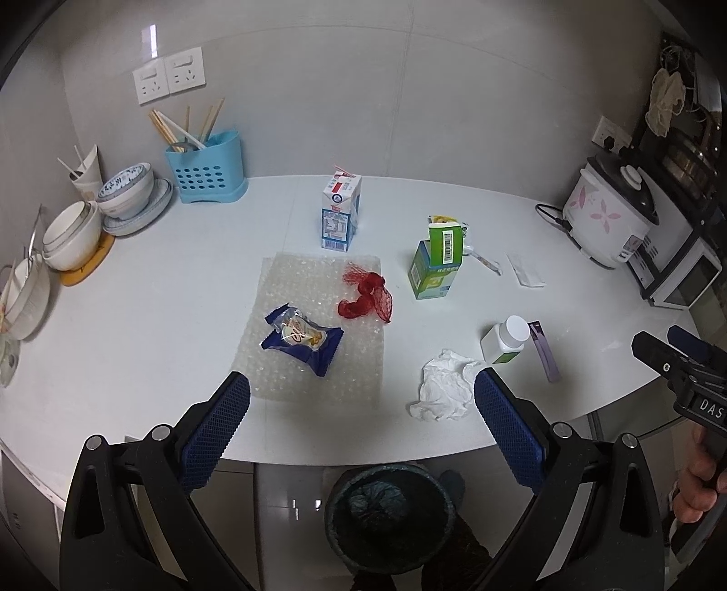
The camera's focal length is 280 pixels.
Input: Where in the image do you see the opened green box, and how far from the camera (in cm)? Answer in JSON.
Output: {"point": [436, 266], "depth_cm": 33.2}
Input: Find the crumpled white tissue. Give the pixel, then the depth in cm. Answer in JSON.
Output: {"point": [443, 387], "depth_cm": 30.0}
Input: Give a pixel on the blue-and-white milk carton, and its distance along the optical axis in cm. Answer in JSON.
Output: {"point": [341, 214], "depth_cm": 37.4}
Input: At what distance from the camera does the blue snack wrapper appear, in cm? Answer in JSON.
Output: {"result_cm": 28.8}
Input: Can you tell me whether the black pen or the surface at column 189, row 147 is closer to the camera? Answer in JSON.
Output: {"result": null}
